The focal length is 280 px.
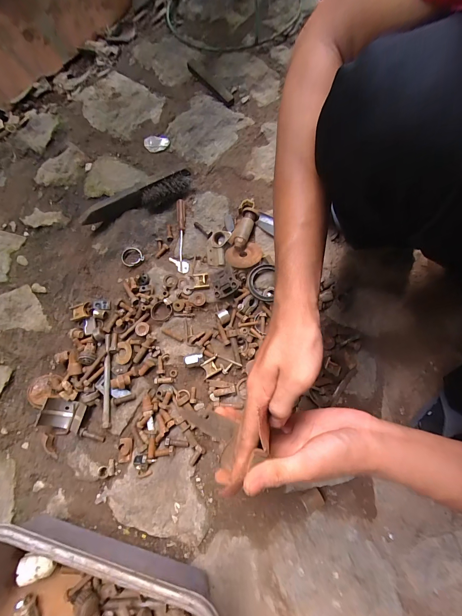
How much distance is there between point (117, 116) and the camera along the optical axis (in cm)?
60.9

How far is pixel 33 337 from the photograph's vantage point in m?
0.507

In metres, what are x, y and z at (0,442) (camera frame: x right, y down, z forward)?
(-0.382, 0.222, 0.462)

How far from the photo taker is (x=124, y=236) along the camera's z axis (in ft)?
1.800

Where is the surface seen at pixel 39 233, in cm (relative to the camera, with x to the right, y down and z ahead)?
(-38.1, -14.9, 55.5)

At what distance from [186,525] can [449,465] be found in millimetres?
382

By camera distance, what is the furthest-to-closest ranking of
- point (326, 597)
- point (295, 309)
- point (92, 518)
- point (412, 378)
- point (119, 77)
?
point (119, 77)
point (412, 378)
point (92, 518)
point (326, 597)
point (295, 309)

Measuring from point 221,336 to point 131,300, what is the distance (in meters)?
0.182

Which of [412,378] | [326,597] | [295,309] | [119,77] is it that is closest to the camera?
[295,309]

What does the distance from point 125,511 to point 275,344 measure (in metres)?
0.403

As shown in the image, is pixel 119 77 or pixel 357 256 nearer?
pixel 357 256

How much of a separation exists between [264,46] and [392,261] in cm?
58.2

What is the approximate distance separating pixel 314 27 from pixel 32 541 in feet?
1.962

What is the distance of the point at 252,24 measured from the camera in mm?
681

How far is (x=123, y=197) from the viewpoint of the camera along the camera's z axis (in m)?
0.529

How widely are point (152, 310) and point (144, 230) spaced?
164 millimetres

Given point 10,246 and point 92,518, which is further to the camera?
point 10,246

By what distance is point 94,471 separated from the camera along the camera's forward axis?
1.498ft

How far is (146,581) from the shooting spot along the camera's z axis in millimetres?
325

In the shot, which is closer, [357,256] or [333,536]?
[333,536]

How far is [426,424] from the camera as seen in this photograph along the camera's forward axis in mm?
456

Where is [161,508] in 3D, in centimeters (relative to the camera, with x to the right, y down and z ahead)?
(-10.8, 31.3, 43.6)

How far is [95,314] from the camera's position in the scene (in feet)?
1.684
